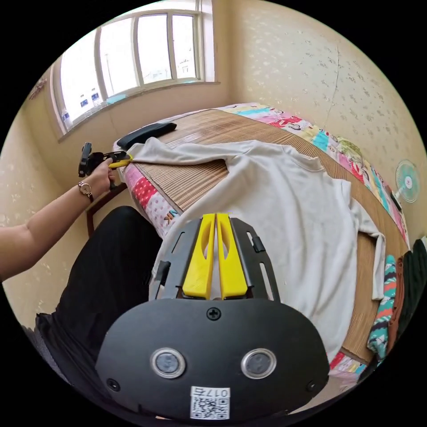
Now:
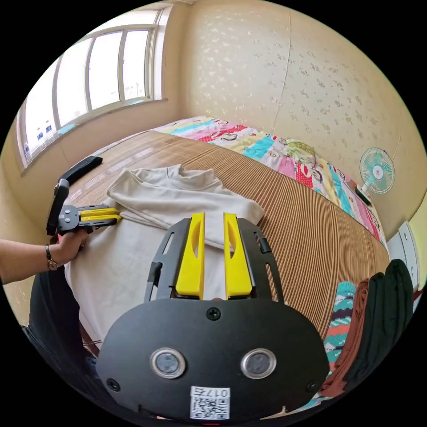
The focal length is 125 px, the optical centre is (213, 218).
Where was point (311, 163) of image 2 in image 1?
[360, 162]
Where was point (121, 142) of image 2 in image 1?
[187, 115]
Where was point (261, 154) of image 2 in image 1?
[324, 147]
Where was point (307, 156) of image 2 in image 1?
[357, 156]
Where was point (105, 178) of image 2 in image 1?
[192, 140]
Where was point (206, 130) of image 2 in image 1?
[270, 116]
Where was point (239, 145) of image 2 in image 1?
[306, 136]
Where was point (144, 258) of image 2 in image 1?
[285, 210]
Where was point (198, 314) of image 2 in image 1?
on the gripper
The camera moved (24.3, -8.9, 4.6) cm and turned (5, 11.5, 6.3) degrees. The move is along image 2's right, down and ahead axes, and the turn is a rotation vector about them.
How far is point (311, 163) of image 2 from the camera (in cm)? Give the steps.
In image 1: (360, 162)
Lens distortion: too large to triangulate
Depth by eye ≈ 61.2 cm
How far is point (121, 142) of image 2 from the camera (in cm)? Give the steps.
In image 1: (187, 115)
Lens distortion: too large to triangulate
Depth by eye ≈ 62.6 cm
